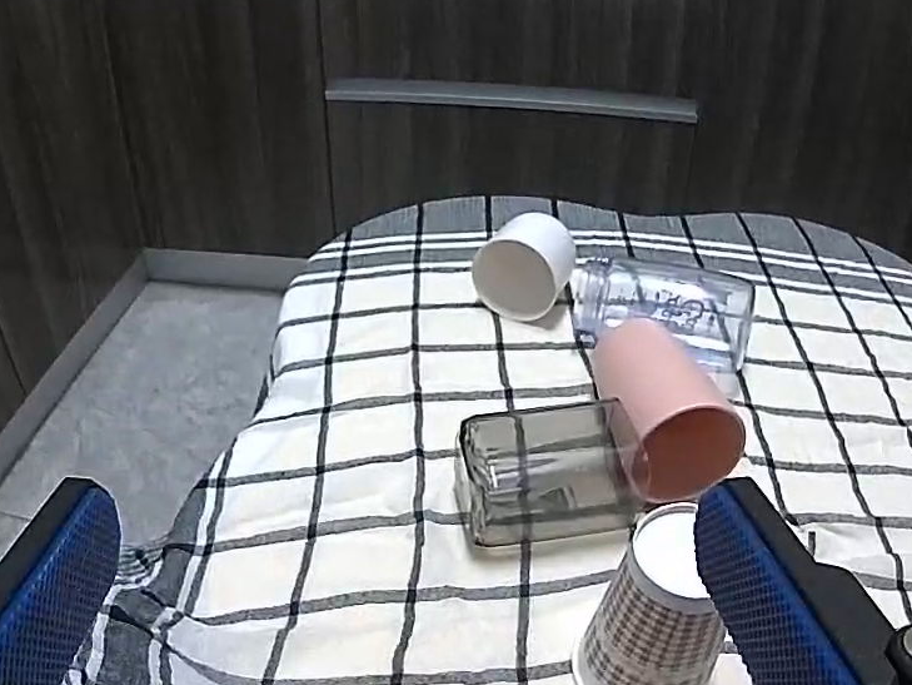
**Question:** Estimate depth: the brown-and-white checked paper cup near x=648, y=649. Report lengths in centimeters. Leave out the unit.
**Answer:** 28

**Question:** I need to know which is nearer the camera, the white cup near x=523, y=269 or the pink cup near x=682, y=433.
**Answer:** pink cup

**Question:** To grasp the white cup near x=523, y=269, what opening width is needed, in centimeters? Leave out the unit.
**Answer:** 8

